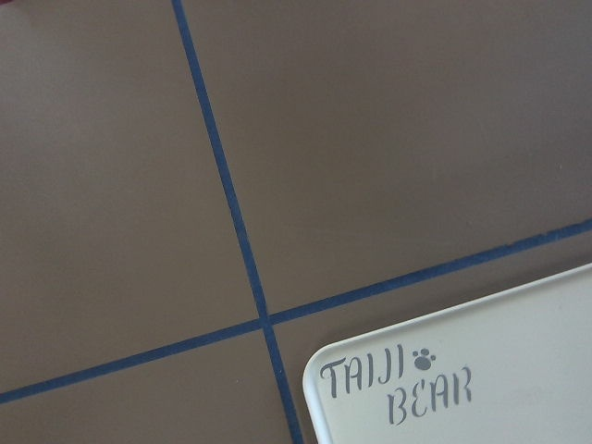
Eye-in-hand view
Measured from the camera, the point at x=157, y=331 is 0.413 m away.
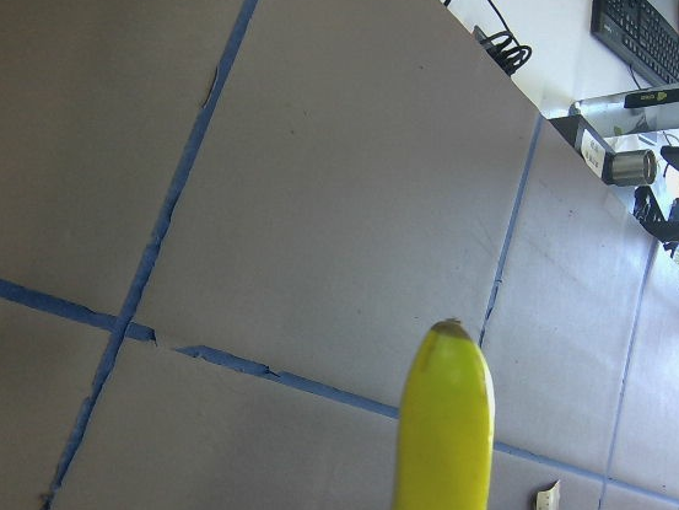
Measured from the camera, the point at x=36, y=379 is 0.337 m away.
